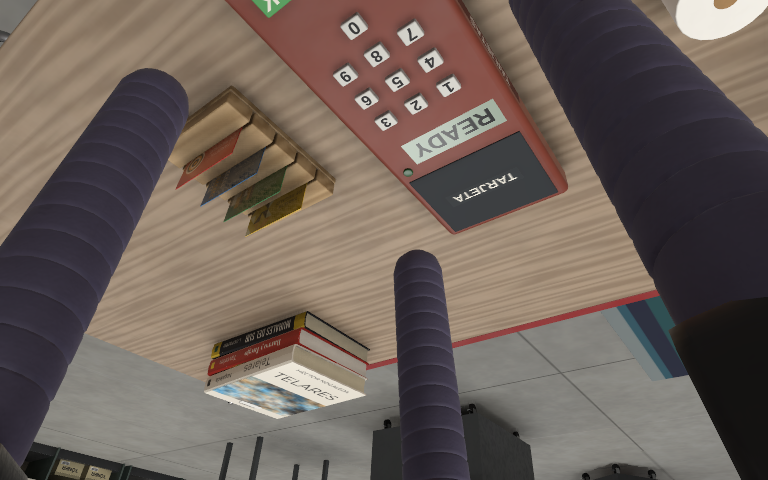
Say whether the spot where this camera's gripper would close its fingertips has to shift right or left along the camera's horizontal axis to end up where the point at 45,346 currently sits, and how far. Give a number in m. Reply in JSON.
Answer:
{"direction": "left", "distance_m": 0.044}

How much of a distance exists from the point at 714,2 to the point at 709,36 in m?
0.025

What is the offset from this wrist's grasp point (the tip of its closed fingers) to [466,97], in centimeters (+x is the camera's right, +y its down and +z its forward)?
(7.4, -9.0, 27.6)

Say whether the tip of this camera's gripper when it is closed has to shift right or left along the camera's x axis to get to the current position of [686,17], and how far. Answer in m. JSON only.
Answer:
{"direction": "right", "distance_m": 0.208}

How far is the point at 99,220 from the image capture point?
0.279ft

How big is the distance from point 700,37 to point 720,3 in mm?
24

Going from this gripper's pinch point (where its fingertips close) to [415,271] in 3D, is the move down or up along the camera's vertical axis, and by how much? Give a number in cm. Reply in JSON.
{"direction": "down", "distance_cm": 4.2}

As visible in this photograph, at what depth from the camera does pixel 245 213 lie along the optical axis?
56.3cm

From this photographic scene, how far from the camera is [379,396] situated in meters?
3.610

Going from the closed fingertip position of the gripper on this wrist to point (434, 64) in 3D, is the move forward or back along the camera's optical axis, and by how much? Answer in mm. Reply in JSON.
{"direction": "forward", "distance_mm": 247}

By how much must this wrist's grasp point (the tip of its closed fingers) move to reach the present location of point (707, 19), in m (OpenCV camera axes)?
(0.223, -0.118, 0.192)

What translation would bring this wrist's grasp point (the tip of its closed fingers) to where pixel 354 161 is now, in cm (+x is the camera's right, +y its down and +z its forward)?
(-2.8, -5.3, 38.9)

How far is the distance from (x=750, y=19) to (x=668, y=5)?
5.2cm

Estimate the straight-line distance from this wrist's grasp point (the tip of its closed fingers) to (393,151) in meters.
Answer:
0.333

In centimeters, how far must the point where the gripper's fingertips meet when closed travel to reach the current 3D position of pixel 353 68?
28.0

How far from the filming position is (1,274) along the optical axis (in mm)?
72

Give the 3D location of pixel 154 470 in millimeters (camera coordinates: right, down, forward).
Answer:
(-2825, 2837, 5995)

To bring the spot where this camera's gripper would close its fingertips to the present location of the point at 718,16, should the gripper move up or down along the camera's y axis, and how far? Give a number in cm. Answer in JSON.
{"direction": "up", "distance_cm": 11.9}

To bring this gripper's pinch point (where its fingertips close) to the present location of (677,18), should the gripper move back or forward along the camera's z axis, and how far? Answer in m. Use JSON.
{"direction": "forward", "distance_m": 0.193}

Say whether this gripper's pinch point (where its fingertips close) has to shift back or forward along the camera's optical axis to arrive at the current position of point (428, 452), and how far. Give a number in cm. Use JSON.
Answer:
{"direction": "back", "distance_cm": 1.7}
